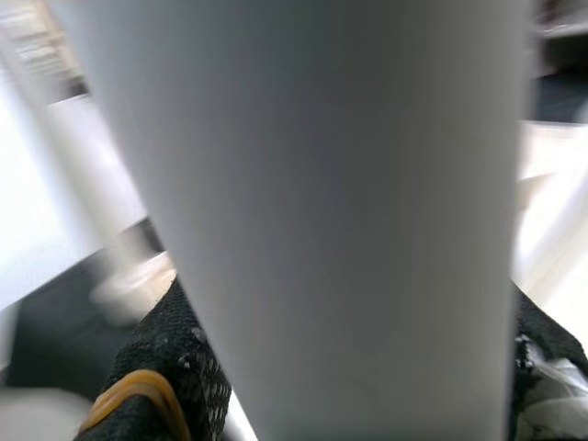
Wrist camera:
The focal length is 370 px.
distance camera to the surface at (x=268, y=60) ... 4.4 cm
Distance (the surface at (x=265, y=93), the leg near (x=322, y=230)) ... 2.0 cm
the surface at (x=265, y=93) depth estimate ... 4.6 cm
